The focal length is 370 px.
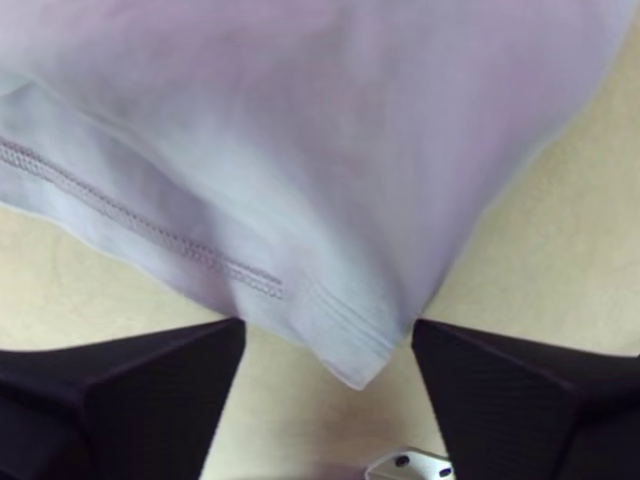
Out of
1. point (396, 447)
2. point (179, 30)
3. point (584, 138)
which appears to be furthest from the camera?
point (396, 447)

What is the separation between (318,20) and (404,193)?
0.05 m

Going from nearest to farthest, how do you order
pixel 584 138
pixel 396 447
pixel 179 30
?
pixel 179 30
pixel 584 138
pixel 396 447

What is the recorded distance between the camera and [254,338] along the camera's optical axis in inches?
4.59

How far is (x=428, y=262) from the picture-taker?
109mm

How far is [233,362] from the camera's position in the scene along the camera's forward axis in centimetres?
10.0

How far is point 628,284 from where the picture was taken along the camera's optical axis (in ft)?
0.42

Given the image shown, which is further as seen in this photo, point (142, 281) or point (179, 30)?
point (142, 281)

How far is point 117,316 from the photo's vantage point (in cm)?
10.8

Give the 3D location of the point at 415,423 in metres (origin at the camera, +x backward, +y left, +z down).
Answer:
(-0.150, -0.043, 0.083)

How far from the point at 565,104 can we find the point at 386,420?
0.14m

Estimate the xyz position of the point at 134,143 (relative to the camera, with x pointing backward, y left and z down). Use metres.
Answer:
(-0.085, 0.048, -0.024)

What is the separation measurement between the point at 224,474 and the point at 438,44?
0.20 m

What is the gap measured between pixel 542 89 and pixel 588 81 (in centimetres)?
2.1

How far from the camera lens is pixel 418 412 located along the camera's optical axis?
14.6 centimetres

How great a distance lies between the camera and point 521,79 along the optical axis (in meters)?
0.09

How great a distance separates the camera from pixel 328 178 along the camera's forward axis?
9.4cm

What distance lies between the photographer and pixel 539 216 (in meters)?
0.11

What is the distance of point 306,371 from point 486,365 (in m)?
0.07

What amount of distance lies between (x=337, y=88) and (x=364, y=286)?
56 millimetres

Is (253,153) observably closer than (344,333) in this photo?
Yes

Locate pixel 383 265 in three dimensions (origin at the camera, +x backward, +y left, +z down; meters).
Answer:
(-0.107, -0.018, 0.007)

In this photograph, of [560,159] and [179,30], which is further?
[560,159]
